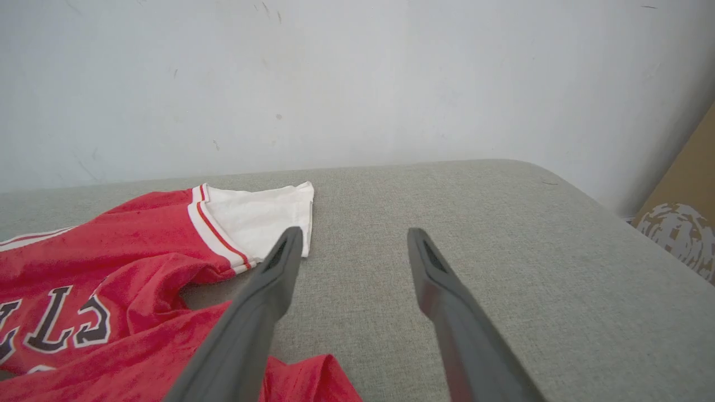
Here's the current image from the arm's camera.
Check whether the distance from the camera to the spot at (x=619, y=298) is below 100 mm.

No

If you measured from the camera, would the spot at (x=449, y=331) or the spot at (x=309, y=206) be closer?

The spot at (x=449, y=331)

Is the spot at (x=174, y=285) nearer to the camera than the spot at (x=342, y=64), or the other way round?

The spot at (x=174, y=285)

What's the range from the camera to the spot at (x=284, y=365)?

157 mm

Report the depth value at the spot at (x=439, y=306).

78 mm

How far from the spot at (x=174, y=285) is the spot at (x=439, y=306)?

175 mm

